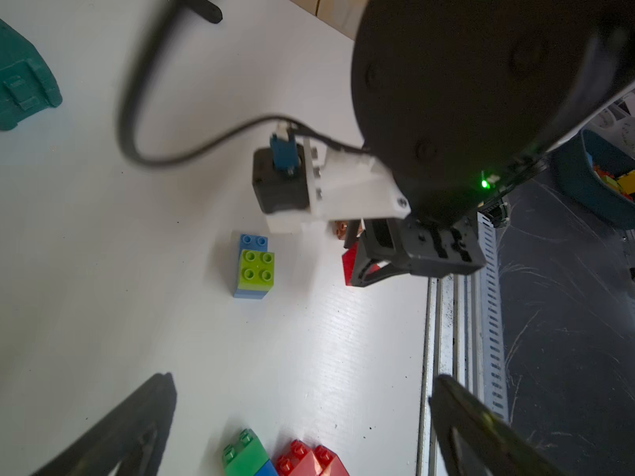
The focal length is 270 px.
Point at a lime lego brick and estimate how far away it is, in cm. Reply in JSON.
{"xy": [257, 263], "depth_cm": 27.0}
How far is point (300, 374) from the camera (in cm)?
28.0
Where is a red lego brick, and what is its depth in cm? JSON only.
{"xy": [305, 461], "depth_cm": 22.7}
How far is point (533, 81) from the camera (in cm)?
6.4
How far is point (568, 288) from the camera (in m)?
0.476
